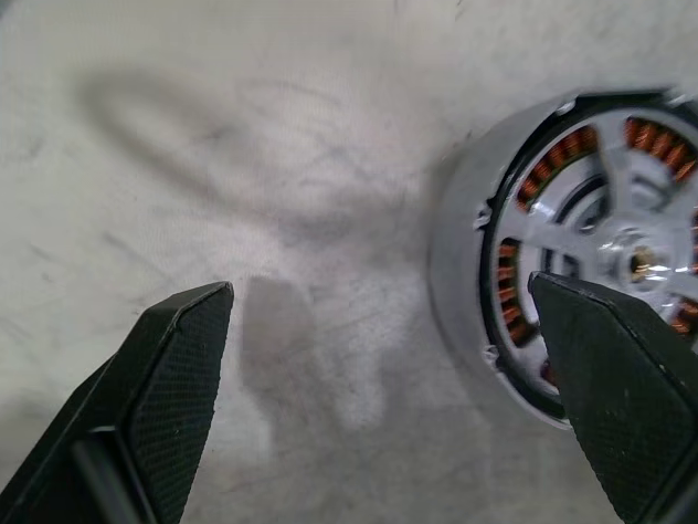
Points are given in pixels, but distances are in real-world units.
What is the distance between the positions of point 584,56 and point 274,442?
0.155 meters

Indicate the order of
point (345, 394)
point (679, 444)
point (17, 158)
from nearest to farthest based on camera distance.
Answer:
point (679, 444)
point (17, 158)
point (345, 394)

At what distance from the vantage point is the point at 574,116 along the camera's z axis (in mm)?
116

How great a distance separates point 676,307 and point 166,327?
136mm

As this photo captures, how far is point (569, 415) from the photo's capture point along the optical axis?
0.286 ft

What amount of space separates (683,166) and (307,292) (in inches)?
4.43

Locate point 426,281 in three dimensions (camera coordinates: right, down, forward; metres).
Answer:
(0.024, 0.006, 0.133)

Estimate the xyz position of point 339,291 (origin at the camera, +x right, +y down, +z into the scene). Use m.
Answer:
(-0.003, 0.008, 0.127)

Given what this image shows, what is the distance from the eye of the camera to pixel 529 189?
119 millimetres

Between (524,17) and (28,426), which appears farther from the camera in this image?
(524,17)

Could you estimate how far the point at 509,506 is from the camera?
14.7 centimetres

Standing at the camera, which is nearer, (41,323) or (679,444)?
(679,444)

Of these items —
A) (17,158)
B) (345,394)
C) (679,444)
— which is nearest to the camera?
(679,444)

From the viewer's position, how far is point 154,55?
110 millimetres

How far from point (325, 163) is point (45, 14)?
0.076m

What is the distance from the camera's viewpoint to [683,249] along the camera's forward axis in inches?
4.84

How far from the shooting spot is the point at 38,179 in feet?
0.347

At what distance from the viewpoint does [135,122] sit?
110 millimetres

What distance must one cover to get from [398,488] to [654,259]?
0.102 m

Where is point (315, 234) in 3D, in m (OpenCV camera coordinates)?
(-0.010, -0.008, 0.124)

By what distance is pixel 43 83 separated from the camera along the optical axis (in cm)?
10.4

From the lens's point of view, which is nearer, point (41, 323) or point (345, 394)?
point (41, 323)

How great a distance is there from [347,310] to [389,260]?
19 mm
